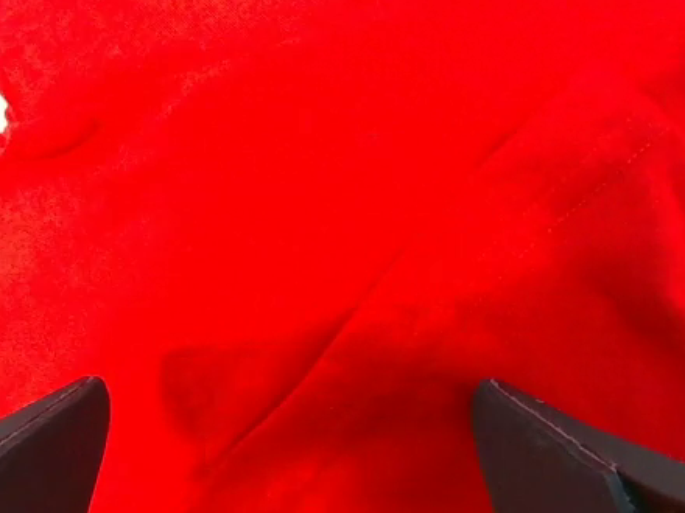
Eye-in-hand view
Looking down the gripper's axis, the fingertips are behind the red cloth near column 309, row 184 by 3.8 cm.
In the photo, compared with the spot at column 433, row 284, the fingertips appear lower.
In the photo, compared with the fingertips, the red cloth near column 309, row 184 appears higher.
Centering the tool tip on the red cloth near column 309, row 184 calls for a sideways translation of 0.8 cm to the right.
